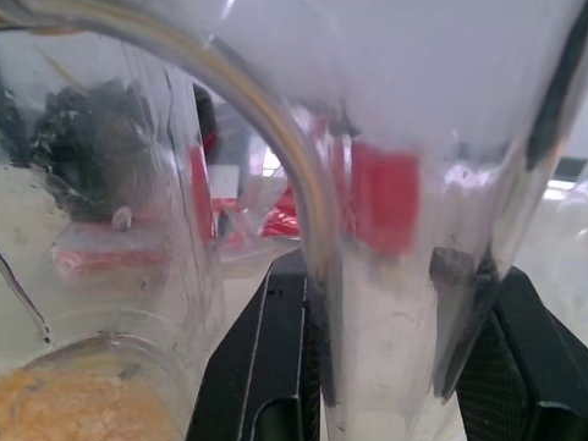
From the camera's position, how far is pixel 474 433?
7.1 cm

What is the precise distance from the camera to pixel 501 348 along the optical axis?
0.064m

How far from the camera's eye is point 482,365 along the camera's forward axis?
0.069 metres

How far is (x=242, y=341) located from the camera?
6.5 cm

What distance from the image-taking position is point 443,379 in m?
0.075

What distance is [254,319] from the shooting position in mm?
68

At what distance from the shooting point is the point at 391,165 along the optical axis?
108 millimetres

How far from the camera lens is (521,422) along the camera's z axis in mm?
58
